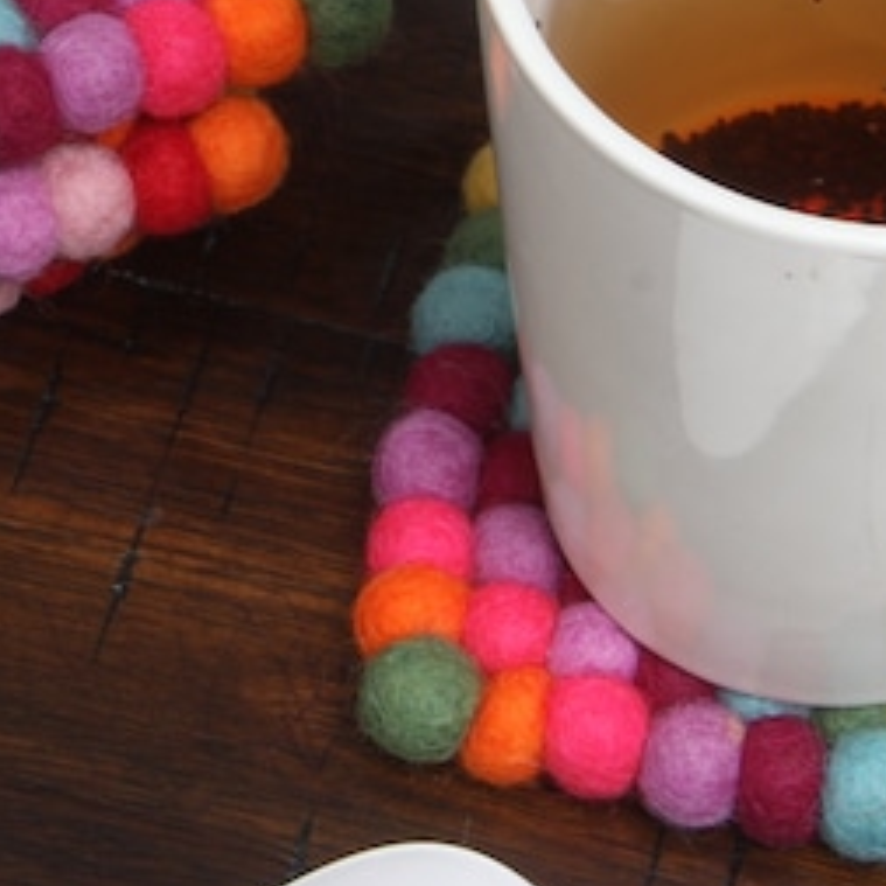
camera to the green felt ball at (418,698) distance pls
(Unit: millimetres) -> Around 571 mm
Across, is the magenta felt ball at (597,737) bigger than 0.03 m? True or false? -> False
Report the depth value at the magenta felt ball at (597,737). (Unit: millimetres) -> Around 568 mm
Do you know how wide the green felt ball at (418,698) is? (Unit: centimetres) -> Around 1.3 cm
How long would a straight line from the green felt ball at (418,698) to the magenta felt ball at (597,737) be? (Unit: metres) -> Around 0.020 m
